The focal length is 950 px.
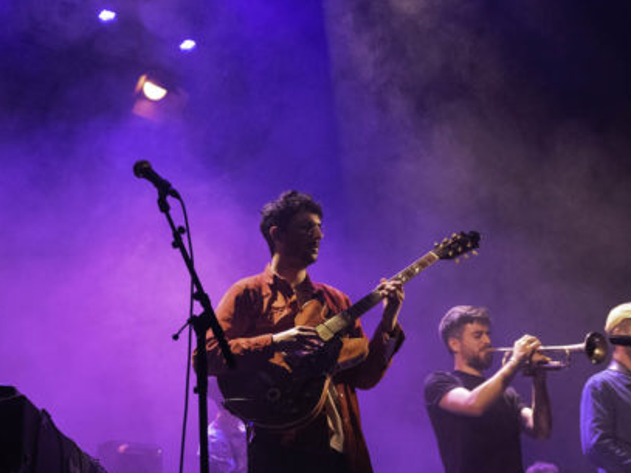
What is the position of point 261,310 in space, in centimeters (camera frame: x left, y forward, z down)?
(22, 383, 30)

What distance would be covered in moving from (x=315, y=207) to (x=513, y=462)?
1.79 meters

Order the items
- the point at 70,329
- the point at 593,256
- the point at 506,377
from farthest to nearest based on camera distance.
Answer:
1. the point at 70,329
2. the point at 593,256
3. the point at 506,377

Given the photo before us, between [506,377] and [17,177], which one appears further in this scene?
[17,177]

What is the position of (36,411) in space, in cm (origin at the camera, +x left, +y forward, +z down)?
(78, 260, 49)

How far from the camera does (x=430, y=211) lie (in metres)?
7.99

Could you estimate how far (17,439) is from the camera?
2388mm

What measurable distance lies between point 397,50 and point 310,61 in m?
0.93

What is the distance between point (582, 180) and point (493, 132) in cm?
79

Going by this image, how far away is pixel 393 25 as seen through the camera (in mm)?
8298

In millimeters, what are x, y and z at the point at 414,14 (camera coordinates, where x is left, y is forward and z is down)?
(-818, 8232, -1865)

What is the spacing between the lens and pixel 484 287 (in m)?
7.79

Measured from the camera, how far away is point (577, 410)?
25.2 ft

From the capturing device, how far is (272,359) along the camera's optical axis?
11.6ft

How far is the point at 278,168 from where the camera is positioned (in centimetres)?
885

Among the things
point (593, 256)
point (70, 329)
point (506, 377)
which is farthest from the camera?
point (70, 329)

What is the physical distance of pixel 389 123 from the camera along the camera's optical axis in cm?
823

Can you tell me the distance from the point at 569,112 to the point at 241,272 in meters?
3.08

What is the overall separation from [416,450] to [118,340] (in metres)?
2.98

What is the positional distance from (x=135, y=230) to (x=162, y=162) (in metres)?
0.70

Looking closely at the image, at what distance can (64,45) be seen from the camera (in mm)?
8953

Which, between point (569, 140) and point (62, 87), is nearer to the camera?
point (569, 140)
